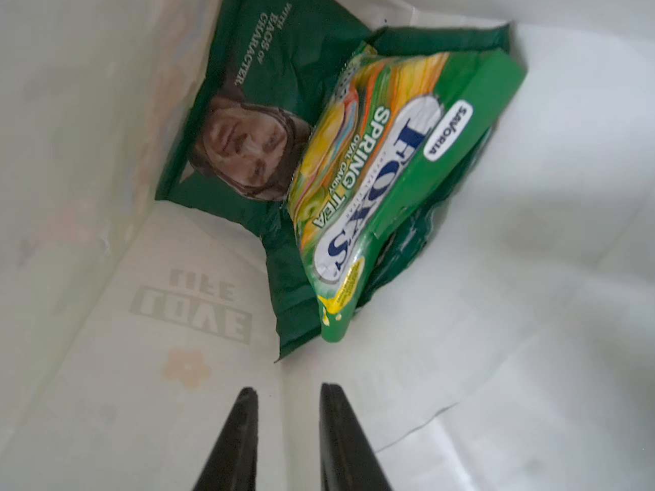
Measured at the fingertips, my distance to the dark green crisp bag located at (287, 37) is 22.2 cm.
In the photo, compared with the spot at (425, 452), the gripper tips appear higher.
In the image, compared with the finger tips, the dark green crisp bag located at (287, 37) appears higher.
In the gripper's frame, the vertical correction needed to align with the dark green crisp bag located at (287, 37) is 7.8 cm up.
